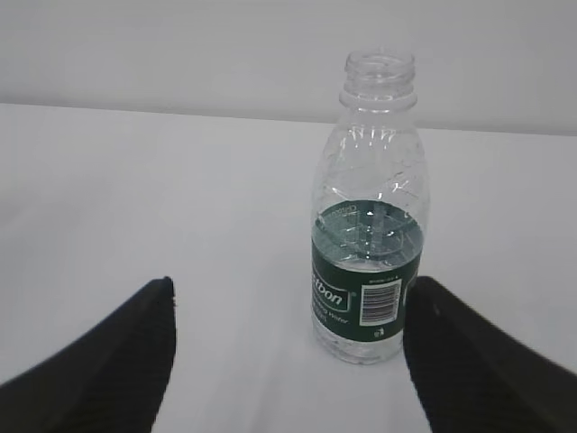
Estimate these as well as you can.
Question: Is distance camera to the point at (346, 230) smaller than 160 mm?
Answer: no

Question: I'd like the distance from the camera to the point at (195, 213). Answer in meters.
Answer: Around 0.399 m.

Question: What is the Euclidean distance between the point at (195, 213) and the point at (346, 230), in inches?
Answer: They're about 8.7 in apart.

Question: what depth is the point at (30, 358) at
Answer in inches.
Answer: About 10.9 in from the camera.

